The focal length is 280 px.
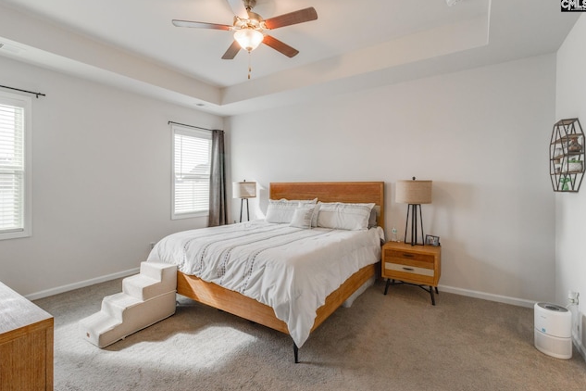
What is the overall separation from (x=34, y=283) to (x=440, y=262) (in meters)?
4.76

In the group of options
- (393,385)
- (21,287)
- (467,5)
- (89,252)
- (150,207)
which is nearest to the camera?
(393,385)

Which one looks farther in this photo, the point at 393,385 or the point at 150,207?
the point at 150,207

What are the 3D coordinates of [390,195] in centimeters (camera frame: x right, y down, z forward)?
(133, 1, 380)

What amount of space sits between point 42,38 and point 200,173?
2.80m

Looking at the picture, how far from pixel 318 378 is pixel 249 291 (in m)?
0.79

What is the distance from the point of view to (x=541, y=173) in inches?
115

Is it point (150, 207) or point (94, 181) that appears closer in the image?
point (94, 181)

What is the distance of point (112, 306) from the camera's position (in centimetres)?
246

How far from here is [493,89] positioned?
10.3 feet

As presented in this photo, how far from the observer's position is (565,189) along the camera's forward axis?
8.08 ft

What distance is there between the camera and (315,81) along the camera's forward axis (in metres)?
3.71

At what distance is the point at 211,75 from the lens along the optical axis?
4119mm

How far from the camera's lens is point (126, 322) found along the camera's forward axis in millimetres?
2374

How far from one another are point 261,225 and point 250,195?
990mm

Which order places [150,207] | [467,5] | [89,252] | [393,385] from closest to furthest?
[393,385] < [467,5] < [89,252] < [150,207]

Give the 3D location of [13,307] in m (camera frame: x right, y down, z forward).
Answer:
(-1.09, 0.43, 1.07)

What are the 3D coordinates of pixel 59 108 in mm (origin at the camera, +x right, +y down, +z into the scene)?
(-2834, -1052, 3356)

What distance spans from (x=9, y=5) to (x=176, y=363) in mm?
3473

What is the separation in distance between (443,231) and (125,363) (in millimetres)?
3506

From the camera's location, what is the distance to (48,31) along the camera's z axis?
2818 millimetres

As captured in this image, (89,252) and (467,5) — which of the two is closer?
(467,5)

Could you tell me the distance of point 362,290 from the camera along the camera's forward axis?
3361mm
